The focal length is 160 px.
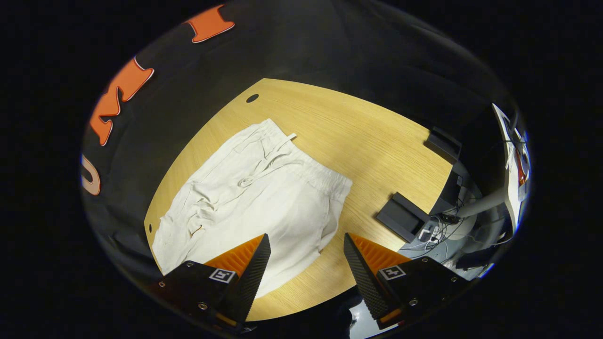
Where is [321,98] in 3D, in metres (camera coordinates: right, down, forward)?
(0.051, -0.221, 0.346)

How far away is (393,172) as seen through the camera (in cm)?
21.5

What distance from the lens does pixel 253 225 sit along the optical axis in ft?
0.738

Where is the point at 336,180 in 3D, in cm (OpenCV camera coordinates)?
(5.0, 1.2, 21.8)

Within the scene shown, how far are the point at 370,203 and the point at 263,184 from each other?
0.177 m

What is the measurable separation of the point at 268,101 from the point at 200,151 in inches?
11.05

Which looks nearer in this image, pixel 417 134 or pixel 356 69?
pixel 417 134

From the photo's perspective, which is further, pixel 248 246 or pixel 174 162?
pixel 174 162

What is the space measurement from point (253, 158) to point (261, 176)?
6.1cm

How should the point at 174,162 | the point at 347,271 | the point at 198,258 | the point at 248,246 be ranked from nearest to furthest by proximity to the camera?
the point at 248,246 < the point at 347,271 < the point at 198,258 < the point at 174,162

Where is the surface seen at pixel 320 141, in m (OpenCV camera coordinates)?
(0.035, -0.069, 0.281)

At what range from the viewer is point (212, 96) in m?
0.428

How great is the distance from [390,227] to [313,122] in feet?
0.892

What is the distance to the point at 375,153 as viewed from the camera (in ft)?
0.780

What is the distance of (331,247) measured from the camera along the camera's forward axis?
190 millimetres

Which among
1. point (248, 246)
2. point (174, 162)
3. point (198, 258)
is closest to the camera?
point (248, 246)

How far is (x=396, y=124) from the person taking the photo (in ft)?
0.819

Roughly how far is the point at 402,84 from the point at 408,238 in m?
0.651

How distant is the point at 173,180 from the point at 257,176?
417mm

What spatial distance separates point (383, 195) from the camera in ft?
0.672

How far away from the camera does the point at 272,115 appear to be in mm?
363

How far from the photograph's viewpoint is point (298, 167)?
24.9cm

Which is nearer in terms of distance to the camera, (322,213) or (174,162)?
(322,213)
